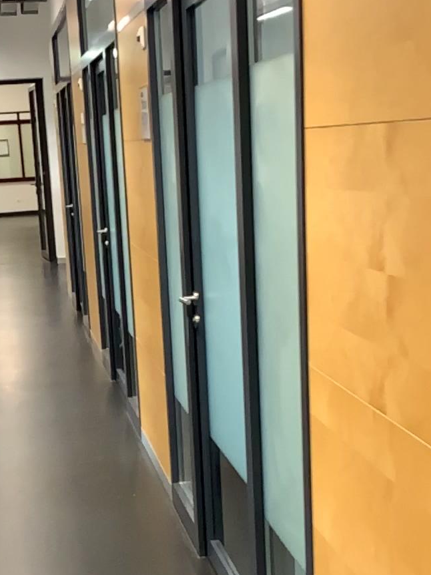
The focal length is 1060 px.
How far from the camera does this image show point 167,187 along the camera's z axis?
443 centimetres

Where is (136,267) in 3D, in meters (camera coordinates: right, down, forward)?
(-0.35, -0.09, 4.75)

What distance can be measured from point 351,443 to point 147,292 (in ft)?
8.94

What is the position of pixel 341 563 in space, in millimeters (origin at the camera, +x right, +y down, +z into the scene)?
(261, 565, 2159)

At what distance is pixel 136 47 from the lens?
444 cm

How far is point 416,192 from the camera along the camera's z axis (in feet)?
5.51

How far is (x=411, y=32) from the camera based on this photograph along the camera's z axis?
5.44 ft

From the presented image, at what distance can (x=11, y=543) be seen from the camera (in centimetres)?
417

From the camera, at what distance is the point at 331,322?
2.14 metres

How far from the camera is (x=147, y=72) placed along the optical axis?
439 cm

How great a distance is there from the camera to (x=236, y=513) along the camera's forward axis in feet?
12.0

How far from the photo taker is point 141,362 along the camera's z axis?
4.94m

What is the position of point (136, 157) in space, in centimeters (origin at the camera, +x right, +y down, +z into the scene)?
(-33, -54, 455)
